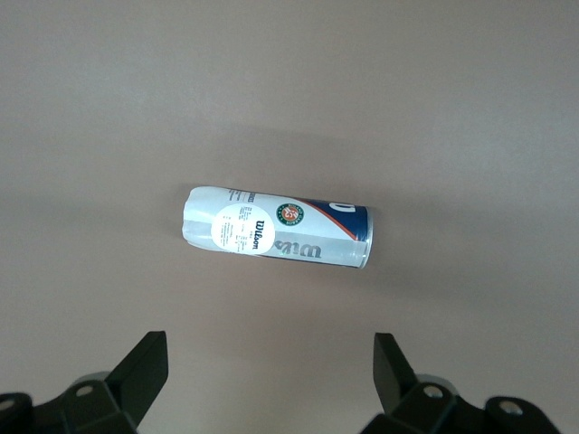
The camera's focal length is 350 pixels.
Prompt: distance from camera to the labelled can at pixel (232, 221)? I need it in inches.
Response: 15 in

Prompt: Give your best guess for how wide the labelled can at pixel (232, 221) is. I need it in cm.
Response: 7 cm

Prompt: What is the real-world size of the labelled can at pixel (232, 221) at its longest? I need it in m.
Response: 0.21 m

